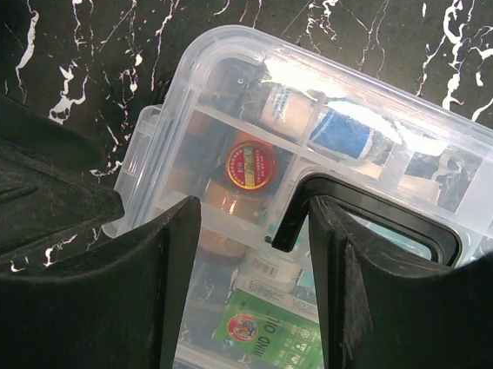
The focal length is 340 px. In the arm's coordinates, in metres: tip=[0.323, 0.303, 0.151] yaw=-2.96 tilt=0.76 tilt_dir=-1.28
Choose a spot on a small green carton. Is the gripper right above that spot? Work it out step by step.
Small green carton: pixel (267, 323)
Spot straight below the gripper: (255, 200)
Offset right in the image ≈ 0.006 m
Offset up in the image ≈ -0.064 m
Image right, in the arm's axes = (cos(yaw), sin(yaw)) = (cos(-2.96), sin(-2.96)) = (-0.984, -0.181)
Image up, in the arm's axes = (-sin(yaw), cos(yaw)) = (0.181, -0.984)
Move = offset right × image right + offset up × image up = 0.006 × (-0.984, -0.181) + (-0.064) × (0.181, -0.984) = (-0.017, 0.062) m
Goal = tip + move = (0.323, 0.303) + (-0.017, 0.062) = (0.306, 0.365) m
Length of the move = √((-0.017)² + 0.062²) = 0.064 m
Lined up (within 0.02 m)? 0.064 ≥ 0.02, so no
